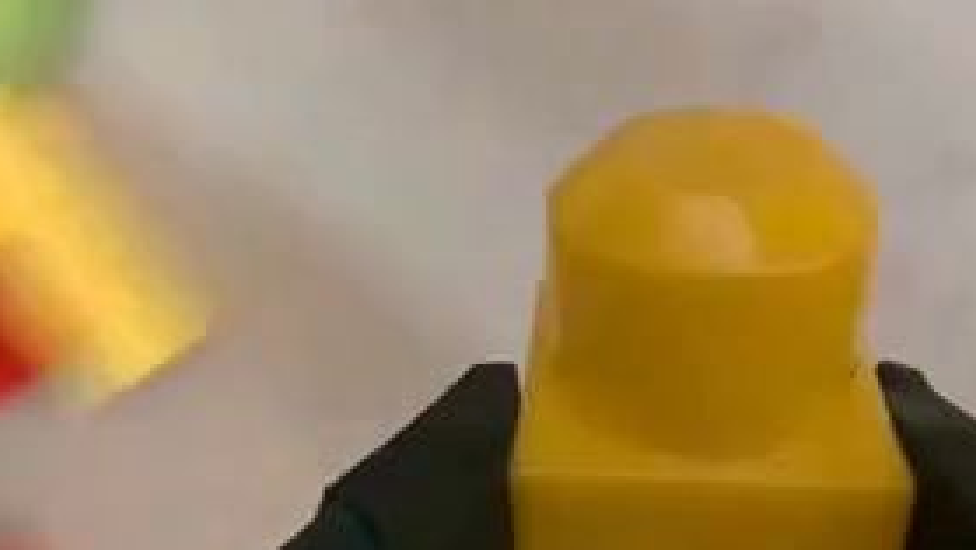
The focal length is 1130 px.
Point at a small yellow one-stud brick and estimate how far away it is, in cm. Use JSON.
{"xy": [701, 499], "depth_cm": 8.1}
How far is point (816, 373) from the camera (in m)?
0.085
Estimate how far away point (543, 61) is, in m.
0.260
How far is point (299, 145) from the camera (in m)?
0.264
